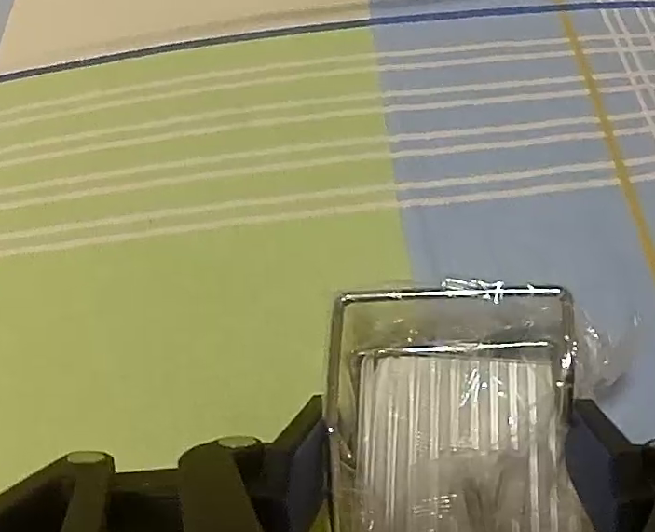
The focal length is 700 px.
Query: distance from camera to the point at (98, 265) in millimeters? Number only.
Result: 201
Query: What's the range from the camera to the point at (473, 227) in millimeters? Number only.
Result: 195
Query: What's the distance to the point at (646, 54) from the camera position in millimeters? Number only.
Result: 218
